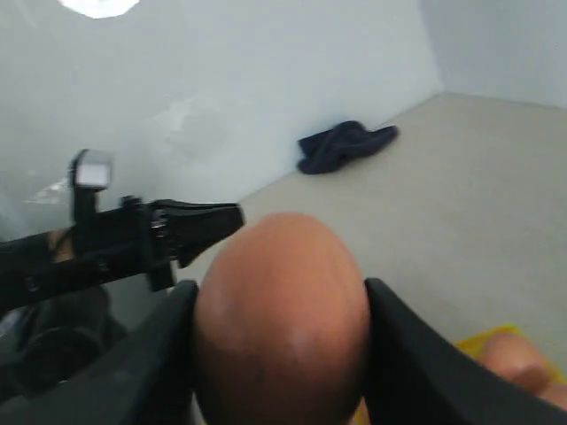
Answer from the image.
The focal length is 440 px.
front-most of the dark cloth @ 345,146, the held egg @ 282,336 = the held egg
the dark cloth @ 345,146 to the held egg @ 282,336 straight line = 776 mm
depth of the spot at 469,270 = 493 mm
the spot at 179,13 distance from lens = 740 mm
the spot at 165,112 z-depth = 797 mm
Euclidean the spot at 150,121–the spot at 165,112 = 32 mm
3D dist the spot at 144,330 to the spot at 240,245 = 27 mm
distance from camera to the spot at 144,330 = 90 mm
